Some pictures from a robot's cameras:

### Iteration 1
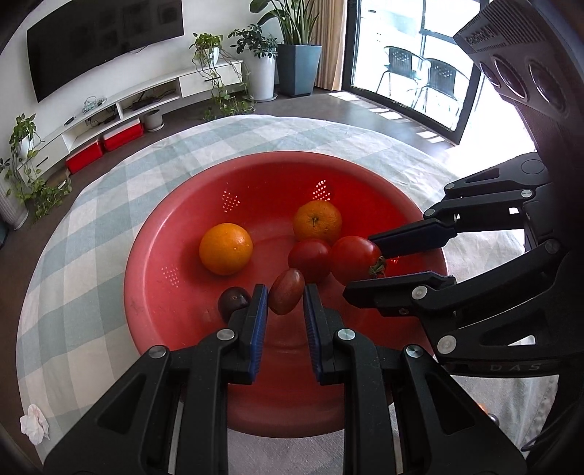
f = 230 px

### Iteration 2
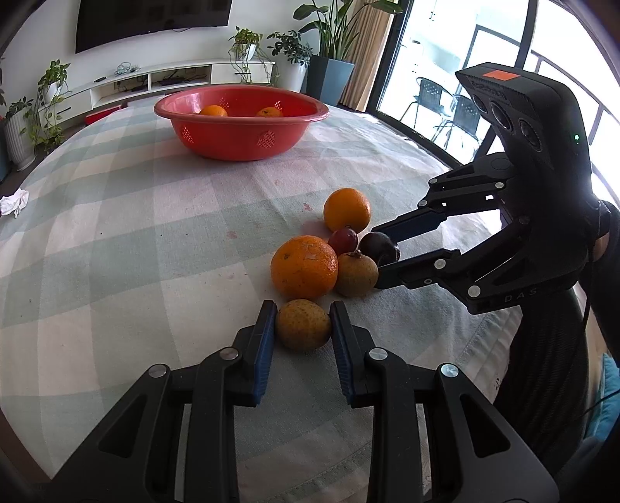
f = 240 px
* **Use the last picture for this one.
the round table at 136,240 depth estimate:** 14.0 centimetres
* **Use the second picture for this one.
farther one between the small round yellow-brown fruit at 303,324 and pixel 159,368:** The small round yellow-brown fruit at 303,324
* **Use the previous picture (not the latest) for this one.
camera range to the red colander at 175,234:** 14.8 centimetres
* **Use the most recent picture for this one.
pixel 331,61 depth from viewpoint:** 164.7 centimetres
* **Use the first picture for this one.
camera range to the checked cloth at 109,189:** 25.0 centimetres
